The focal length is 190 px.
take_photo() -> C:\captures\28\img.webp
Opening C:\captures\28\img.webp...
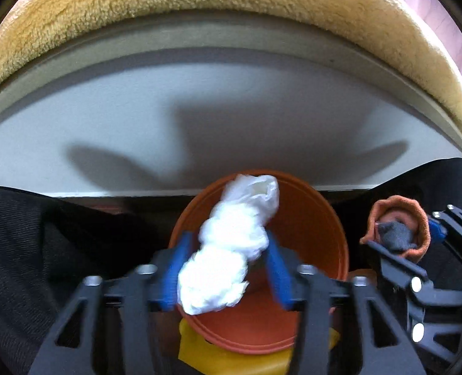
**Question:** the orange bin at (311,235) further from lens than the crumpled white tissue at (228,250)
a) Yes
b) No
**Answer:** a) Yes

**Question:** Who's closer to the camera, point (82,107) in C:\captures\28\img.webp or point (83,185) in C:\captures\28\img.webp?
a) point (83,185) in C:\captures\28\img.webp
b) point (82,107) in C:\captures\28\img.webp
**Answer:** b) point (82,107) in C:\captures\28\img.webp

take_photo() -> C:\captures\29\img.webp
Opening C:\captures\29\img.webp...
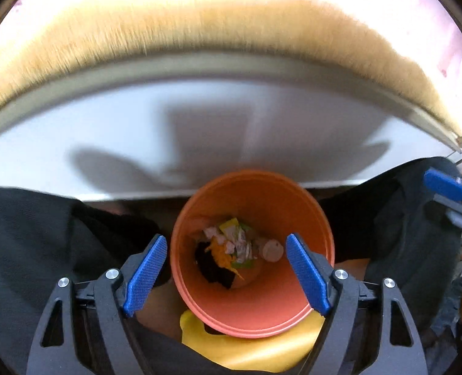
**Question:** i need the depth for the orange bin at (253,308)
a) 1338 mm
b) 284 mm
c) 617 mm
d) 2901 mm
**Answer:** b) 284 mm

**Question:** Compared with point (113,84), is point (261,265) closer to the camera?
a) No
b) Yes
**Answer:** a) No

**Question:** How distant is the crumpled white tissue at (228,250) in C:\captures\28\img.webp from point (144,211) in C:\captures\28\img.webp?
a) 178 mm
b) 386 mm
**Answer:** b) 386 mm

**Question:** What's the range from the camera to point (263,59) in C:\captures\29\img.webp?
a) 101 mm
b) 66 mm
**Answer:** a) 101 mm

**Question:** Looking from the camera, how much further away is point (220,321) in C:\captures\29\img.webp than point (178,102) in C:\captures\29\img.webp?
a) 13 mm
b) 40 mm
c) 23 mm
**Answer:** b) 40 mm

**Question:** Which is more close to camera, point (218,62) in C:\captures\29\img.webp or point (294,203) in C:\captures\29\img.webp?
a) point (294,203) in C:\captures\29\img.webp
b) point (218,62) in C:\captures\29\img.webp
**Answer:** b) point (218,62) in C:\captures\29\img.webp

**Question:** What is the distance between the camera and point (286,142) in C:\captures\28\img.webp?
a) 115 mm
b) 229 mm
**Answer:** b) 229 mm

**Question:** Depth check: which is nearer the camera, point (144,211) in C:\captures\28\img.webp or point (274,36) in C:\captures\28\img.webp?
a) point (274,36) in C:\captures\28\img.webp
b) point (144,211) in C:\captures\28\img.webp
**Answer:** a) point (274,36) in C:\captures\28\img.webp

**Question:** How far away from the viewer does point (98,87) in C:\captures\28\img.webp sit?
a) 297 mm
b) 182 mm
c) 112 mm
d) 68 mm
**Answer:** c) 112 mm

